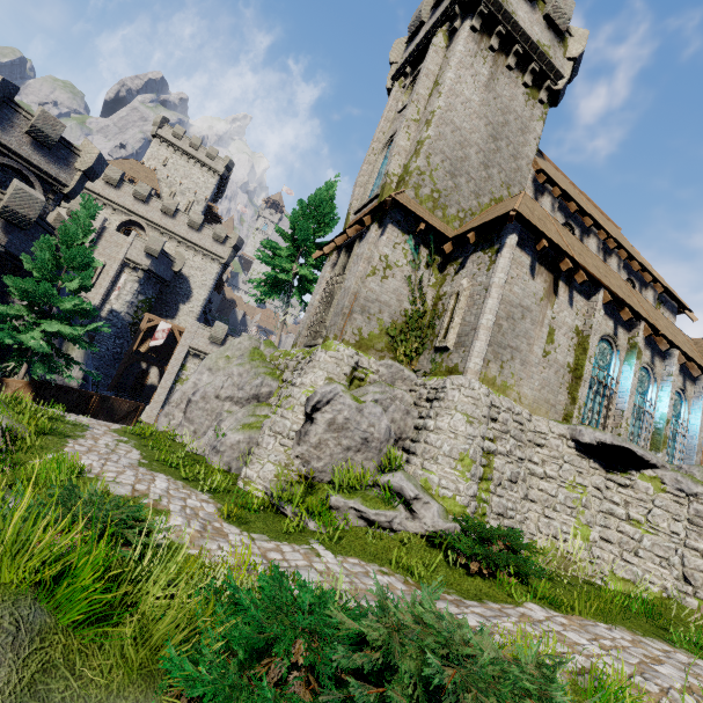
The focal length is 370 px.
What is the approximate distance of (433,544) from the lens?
26.1 ft

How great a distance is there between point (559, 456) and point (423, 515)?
6.24 meters

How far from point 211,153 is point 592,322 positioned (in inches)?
2352

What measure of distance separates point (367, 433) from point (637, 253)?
24848 millimetres

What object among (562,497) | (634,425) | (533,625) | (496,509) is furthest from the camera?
(634,425)

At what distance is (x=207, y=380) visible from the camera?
18.6 meters

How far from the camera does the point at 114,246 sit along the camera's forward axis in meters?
37.1

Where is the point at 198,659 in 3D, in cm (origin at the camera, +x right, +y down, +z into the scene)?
(-129, 261, 314)

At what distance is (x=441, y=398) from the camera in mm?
10795

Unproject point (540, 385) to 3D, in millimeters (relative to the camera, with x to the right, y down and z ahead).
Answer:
(6580, 1178, 12914)

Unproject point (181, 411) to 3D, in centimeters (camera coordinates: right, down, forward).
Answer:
(-797, 283, 1736)

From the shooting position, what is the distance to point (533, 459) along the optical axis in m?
11.7

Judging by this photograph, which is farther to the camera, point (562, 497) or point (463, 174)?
point (463, 174)

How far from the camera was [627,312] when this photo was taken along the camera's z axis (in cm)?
1461

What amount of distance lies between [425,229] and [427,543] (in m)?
11.3

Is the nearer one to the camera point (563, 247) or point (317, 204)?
point (563, 247)

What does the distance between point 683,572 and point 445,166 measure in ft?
50.8

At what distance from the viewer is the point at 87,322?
35438 mm

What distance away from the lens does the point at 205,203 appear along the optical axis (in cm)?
5669

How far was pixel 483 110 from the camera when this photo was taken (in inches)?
650

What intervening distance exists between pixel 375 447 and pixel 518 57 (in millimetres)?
19264

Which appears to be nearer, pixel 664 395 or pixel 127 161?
pixel 664 395

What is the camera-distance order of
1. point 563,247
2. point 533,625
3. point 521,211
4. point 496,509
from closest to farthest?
point 533,625 → point 496,509 → point 521,211 → point 563,247
